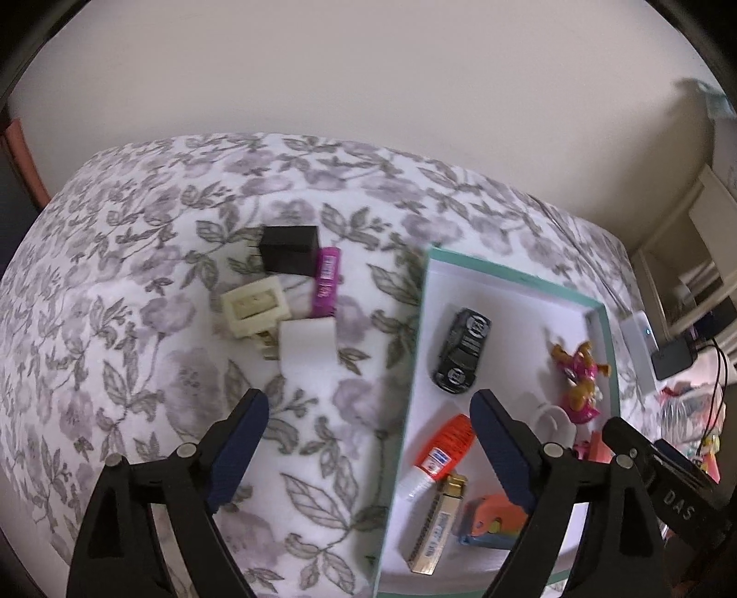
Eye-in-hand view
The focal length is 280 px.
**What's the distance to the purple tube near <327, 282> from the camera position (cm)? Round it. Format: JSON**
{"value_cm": 24}

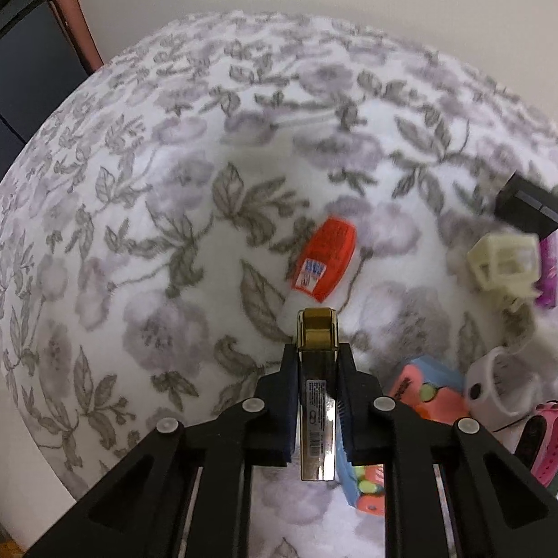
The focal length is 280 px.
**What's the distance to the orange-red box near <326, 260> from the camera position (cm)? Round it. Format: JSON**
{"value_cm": 16}

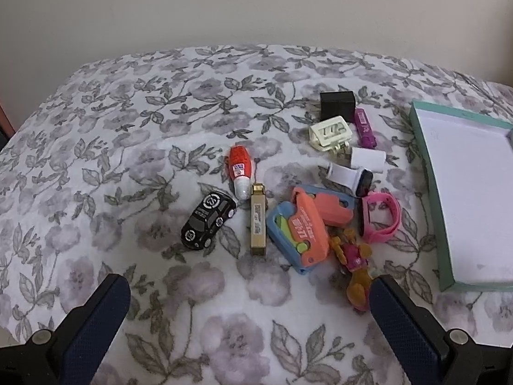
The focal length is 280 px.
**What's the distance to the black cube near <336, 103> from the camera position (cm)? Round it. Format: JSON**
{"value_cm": 38}

